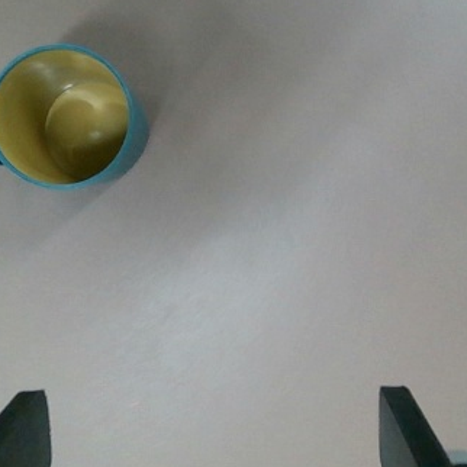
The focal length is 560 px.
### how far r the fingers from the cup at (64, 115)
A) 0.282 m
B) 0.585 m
A) 0.282 m

